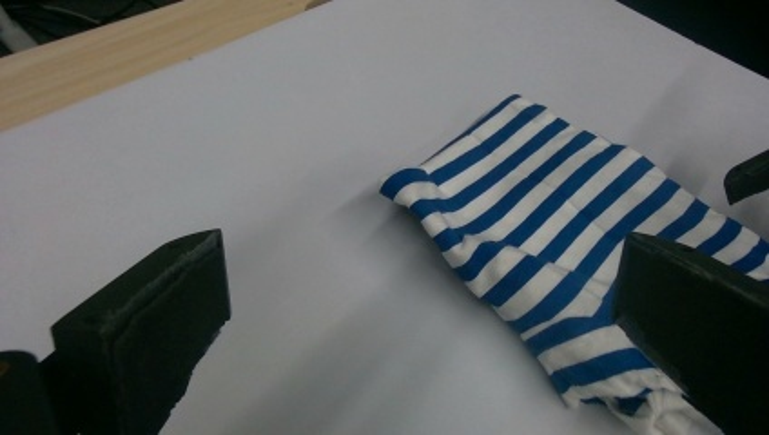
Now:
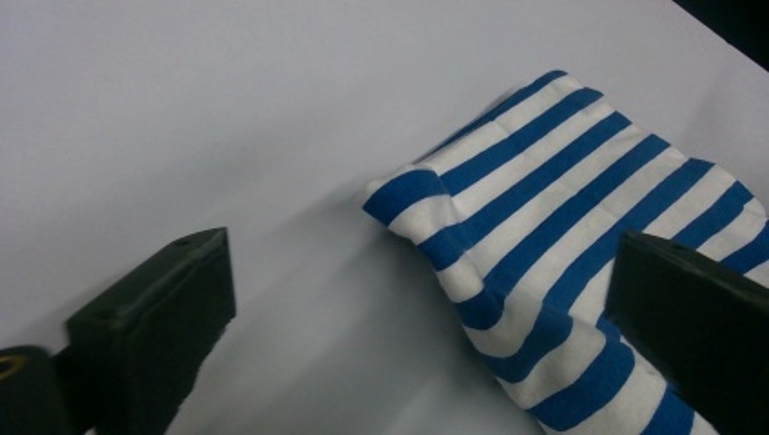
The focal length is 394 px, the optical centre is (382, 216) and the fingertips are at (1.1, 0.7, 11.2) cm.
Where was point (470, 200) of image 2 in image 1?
[452, 186]
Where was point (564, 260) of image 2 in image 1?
[518, 218]
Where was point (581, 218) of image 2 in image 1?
[529, 191]
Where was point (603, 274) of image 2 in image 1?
[544, 226]
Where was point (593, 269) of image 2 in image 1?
[538, 222]
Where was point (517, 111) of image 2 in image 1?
[486, 126]
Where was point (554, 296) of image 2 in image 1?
[509, 240]
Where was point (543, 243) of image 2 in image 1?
[503, 210]
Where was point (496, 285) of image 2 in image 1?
[466, 235]
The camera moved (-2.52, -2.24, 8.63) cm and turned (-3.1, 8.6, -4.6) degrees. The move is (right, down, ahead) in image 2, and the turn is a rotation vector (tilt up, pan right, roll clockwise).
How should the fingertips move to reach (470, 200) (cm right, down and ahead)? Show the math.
Same point in image 1: (452, 186)
Lens distortion: small
Corrected for the turn = (452, 186) rotated by (3.1, -8.6, 4.6) degrees = (395, 168)
Parallax in x = 395 - 470 = -75 px
Pixels from centre = 395 - 382 = 13 px
Depth = (focal length * move right - pixels from centre * move ahead) / parallax = (394 * (-2.52) - 13 * 8.63) / (-75) = (-992.88 - 112.19) / (-75) = -1105.07 / (-75) = 14.7 cm
Right of the camera = (x - centre x) * depth / focal length = (470 - 382) * 14.7 / 394 = 3.3 cm
Down from the camera = (y - centre y) * depth / focal length = (200 - 216) * 14.7 / 394 = -0.6 cm
Offset = (right, down, depth) - fingertips = (3.3, -0.6, 14.7) - (1.1, 0.7, 11.2) = (2.2, -1.3, 3.5) cm
Would closing now pinch that exact spot? no
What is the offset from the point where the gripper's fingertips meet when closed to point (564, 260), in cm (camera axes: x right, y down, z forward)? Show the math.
Same point in image 1: (518, 218)
Lens distortion: small
Corrected for the turn = (518, 218) rotated by (3.1, -8.6, 4.6) degrees = (455, 205)
Parallax in x = 455 - 564 = -109 px
Pixels from centre = 455 - 382 = 73 px
Depth = (focal length * move right - pixels from centre * move ahead) / parallax = (394 * (-2.52) - 73 * 8.63) / (-109) = (-992.88 - 629.99) / (-109) = -1622.87 / (-109) = 14.9 cm
Right of the camera = (x - centre x) * depth / focal length = (564 - 382) * 14.9 / 394 = 6.9 cm
Down from the camera = (y - centre y) * depth / focal length = (260 - 216) * 14.9 / 394 = 1.7 cm
Offset = (right, down, depth) - fingertips = (6.9, 1.7, 14.9) - (1.1, 0.7, 11.2) = (5.8, 1.0, 3.7) cm
Would closing now pinch that exact spot? no
